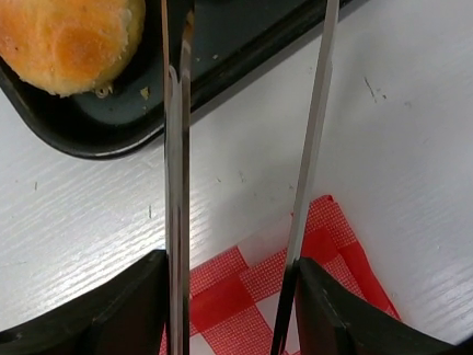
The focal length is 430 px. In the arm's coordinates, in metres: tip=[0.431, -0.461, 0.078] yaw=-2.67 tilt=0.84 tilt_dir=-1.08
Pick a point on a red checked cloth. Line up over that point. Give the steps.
Red checked cloth: pixel (237, 286)
Spot straight below the gripper: (237, 246)
Error right in the picture ≈ 0.000 m
Error up in the picture ≈ -0.017 m
Picture right, in the arm's axes = (cos(yaw), sin(yaw)) = (cos(-2.67), sin(-2.67)) = (-0.891, -0.454)
Picture up, in the arm's axes = (-sin(yaw), cos(yaw)) = (0.454, -0.891)
Move = error right * picture right + error up * picture up = 0.000 * (-0.891, -0.454) + (-0.017) * (0.454, -0.891) = (-0.008, 0.015) m
Target = tip + move = (0.431, -0.461) + (-0.008, 0.015) = (0.423, -0.446) m
Length of the move = sqrt((-0.008)^2 + 0.015^2) = 0.017 m
Lined up already (within 0.02 m)? 0.017 < 0.02, so yes
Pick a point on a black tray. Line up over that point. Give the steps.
Black tray: pixel (249, 19)
Spot straight below the gripper: (237, 246)
Error right in the picture ≈ 0.005 m
Error up in the picture ≈ 0.102 m
Picture right, in the arm's axes = (cos(yaw), sin(yaw)) = (cos(-2.67), sin(-2.67)) = (-0.891, -0.454)
Picture up, in the arm's axes = (-sin(yaw), cos(yaw)) = (0.454, -0.891)
Move = error right * picture right + error up * picture up = 0.005 * (-0.891, -0.454) + 0.102 * (0.454, -0.891) = (0.042, -0.093) m
Target = tip + move = (0.431, -0.461) + (0.042, -0.093) = (0.473, -0.554) m
Length of the move = sqrt(0.042^2 + (-0.093)^2) = 0.102 m
Lined up already (within 0.02 m)? 0.102 >= 0.02, so no
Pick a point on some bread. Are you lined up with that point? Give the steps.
Bread: pixel (61, 10)
Spot straight below the gripper: (237, 246)
Error right in the picture ≈ -0.064 m
Error up in the picture ≈ 0.092 m
Picture right, in the arm's axes = (cos(yaw), sin(yaw)) = (cos(-2.67), sin(-2.67)) = (-0.891, -0.454)
Picture up, in the arm's axes = (-sin(yaw), cos(yaw)) = (0.454, -0.891)
Move = error right * picture right + error up * picture up = -0.064 * (-0.891, -0.454) + 0.092 * (0.454, -0.891) = (0.099, -0.053) m
Target = tip + move = (0.431, -0.461) + (0.099, -0.053) = (0.530, -0.514) m
Length of the move = sqrt(0.099^2 + (-0.053)^2) = 0.112 m
Lined up (within 0.02 m)? 0.112 >= 0.02, so no
